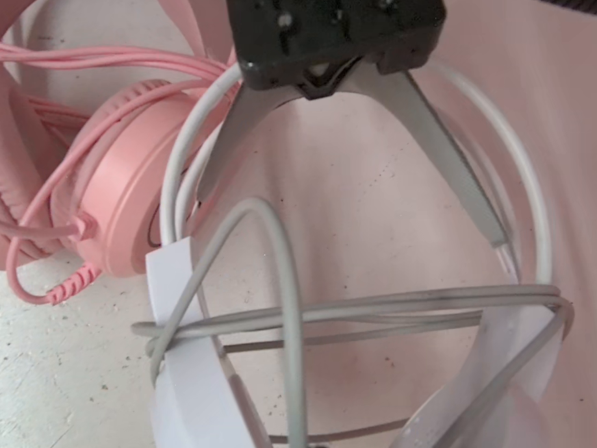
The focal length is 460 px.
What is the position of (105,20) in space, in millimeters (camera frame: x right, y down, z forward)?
(-133, -131, 315)

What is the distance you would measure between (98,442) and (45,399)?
40 mm

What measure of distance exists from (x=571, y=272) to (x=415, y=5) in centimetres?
28.5

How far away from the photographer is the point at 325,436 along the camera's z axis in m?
0.305

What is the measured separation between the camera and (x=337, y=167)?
1.075ft

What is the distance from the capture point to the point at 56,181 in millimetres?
206

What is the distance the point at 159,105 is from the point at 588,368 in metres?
0.341

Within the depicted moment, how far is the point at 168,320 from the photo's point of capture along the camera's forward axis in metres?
0.178

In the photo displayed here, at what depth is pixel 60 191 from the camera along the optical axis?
211 mm

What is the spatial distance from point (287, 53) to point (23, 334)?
0.246 m

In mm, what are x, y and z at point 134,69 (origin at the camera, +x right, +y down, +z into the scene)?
(-113, -99, 315)

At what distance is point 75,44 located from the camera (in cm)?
31.2

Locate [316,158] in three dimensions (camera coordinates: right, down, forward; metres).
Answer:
(0.013, -0.044, 0.326)

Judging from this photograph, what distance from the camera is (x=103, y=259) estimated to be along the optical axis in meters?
0.225

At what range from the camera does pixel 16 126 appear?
0.220 metres

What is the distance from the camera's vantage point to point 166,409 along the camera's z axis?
0.155 meters

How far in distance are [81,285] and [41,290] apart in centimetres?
7.5
